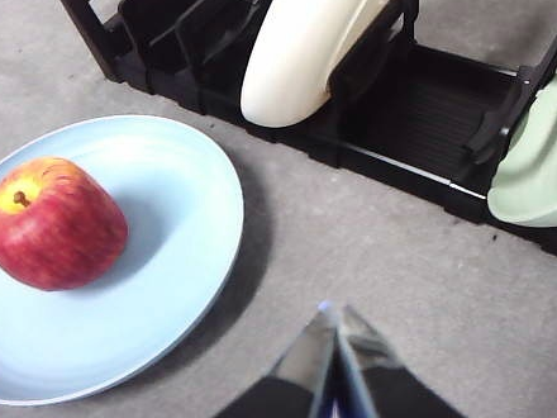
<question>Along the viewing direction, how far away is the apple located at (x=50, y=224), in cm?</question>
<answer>Approximately 29.9 cm.</answer>
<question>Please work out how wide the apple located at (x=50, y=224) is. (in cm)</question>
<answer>Looks like 7.3 cm.</answer>
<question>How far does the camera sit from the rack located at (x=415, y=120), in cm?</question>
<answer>Looks like 39.1 cm.</answer>
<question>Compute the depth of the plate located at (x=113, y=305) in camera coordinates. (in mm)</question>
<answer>About 336 mm from the camera.</answer>
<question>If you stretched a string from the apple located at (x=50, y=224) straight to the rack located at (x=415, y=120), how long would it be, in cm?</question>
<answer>Looks like 23.4 cm.</answer>
